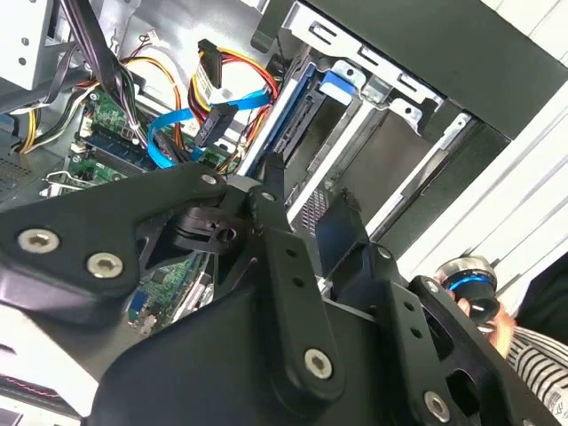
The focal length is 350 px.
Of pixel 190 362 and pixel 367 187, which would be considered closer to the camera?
pixel 190 362

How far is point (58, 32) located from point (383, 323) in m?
0.35

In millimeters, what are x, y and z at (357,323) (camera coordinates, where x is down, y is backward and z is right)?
(28, -88, 19)

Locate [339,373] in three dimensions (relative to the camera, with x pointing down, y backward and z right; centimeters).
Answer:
(2.9, -6.2, 1.0)

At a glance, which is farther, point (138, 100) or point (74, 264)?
point (138, 100)

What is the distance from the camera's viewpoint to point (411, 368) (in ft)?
0.24

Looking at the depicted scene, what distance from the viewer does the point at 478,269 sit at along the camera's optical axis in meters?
0.41

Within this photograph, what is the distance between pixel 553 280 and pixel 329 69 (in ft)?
2.31

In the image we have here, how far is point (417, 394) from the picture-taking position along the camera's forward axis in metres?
0.07

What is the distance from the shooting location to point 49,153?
362mm

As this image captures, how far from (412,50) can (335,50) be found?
33 millimetres

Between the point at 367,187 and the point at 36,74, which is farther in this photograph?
the point at 367,187

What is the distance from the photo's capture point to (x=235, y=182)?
0.395 feet

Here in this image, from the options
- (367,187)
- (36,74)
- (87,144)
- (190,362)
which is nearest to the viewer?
(190,362)

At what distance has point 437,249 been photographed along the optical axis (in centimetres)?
41.7

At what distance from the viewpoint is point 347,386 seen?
6.9 cm

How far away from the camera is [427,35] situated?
148 millimetres

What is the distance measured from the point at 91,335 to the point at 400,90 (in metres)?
0.15

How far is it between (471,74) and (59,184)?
1.176 feet

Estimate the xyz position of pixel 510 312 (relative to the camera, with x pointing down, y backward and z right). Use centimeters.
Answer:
(20.0, -68.5, 45.0)

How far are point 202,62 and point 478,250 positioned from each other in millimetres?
375

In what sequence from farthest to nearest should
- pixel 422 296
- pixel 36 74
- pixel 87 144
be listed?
1. pixel 87 144
2. pixel 36 74
3. pixel 422 296

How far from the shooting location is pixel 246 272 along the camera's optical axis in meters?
0.10
